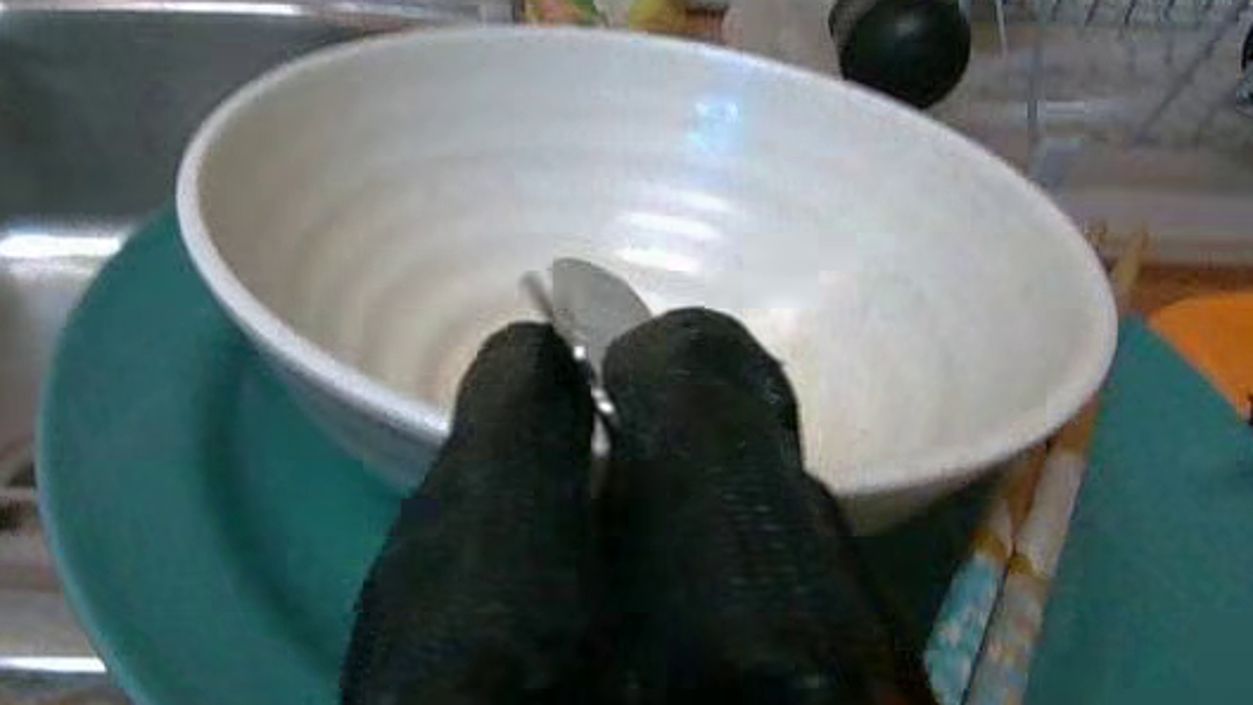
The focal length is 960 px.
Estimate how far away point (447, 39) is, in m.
0.23
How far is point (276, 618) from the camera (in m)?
0.15
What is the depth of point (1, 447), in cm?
45.0
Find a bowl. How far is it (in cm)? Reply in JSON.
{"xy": [376, 193], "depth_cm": 21.8}
